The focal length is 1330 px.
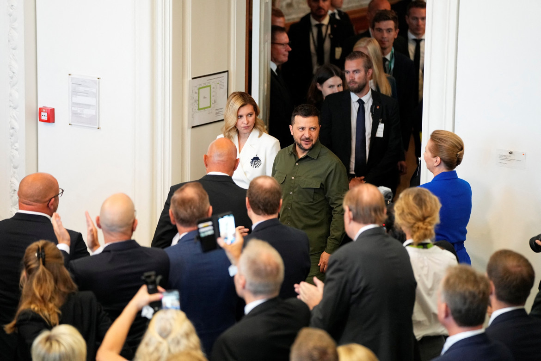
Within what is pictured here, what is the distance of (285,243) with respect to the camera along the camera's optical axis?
6.54 metres

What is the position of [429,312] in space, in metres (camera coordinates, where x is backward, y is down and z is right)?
(-6.50, 0.64, 0.78)

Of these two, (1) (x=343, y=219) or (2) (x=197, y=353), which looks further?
(1) (x=343, y=219)

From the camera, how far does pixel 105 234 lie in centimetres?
625

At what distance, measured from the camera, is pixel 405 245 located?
6.43 metres

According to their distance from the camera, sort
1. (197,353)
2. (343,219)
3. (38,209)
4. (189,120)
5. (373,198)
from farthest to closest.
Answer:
(189,120) → (343,219) → (38,209) → (373,198) → (197,353)

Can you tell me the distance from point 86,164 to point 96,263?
5531 millimetres

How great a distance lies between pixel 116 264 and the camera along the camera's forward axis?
6.02m

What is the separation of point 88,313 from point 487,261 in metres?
3.96

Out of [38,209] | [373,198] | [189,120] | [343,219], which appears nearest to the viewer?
[373,198]

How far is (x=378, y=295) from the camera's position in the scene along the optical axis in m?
5.71

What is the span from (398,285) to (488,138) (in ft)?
10.4

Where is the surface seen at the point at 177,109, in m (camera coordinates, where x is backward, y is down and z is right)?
(-10.66, -0.57, -0.74)

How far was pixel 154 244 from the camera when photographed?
805 centimetres

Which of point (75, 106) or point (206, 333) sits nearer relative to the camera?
point (206, 333)

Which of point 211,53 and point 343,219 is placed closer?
point 343,219

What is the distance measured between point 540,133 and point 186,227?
278cm

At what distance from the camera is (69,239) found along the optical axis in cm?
699

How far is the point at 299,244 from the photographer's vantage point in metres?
6.64

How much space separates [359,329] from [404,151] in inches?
281

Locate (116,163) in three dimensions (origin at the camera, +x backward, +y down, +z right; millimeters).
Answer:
(-11156, -145, -1289)

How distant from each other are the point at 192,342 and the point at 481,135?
4.57 m

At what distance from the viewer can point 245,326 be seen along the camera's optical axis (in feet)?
16.3
